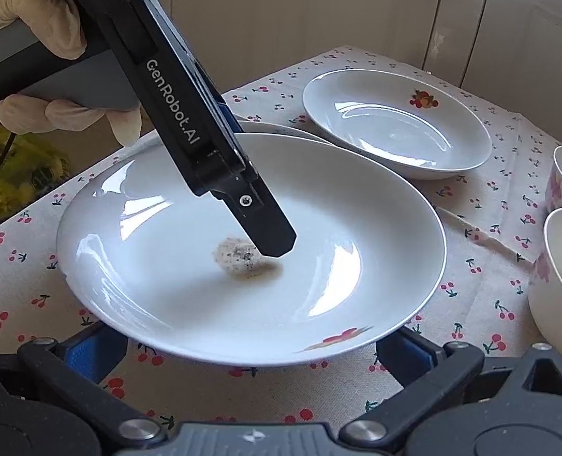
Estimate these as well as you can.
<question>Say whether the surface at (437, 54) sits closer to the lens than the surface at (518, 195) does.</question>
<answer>no</answer>
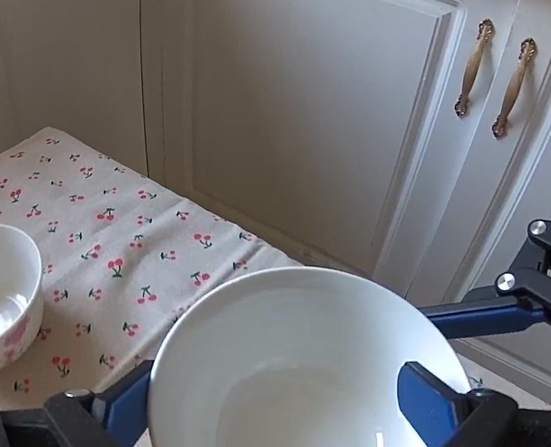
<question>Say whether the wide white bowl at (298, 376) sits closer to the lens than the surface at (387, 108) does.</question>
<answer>yes</answer>
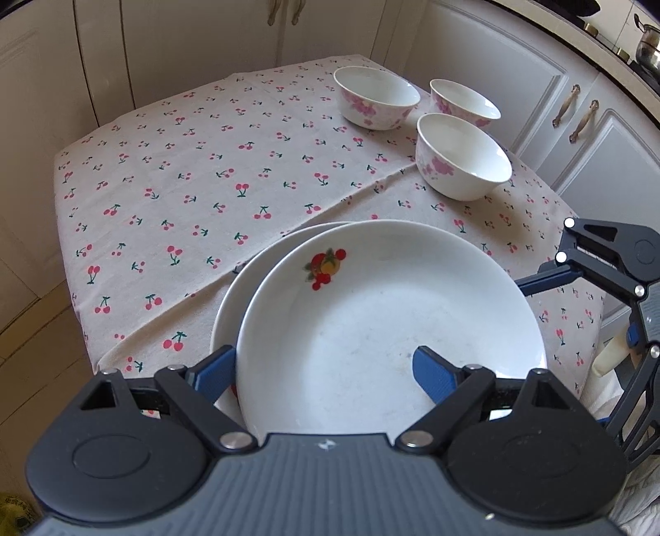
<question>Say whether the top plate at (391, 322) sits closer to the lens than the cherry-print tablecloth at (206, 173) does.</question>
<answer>yes</answer>
